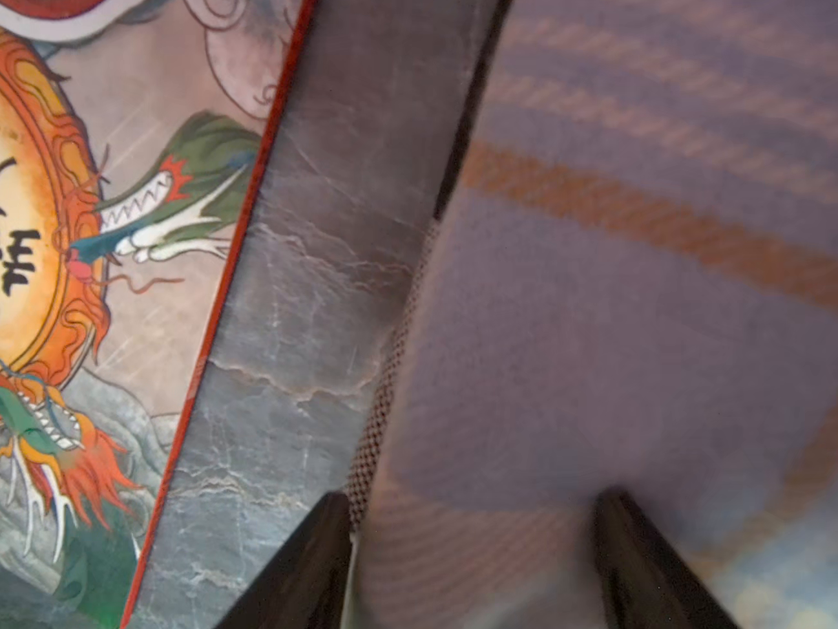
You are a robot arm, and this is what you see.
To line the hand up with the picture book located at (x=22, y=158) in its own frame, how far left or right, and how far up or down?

11 cm to the left, then 6 cm up

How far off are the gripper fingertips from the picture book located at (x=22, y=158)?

14 cm

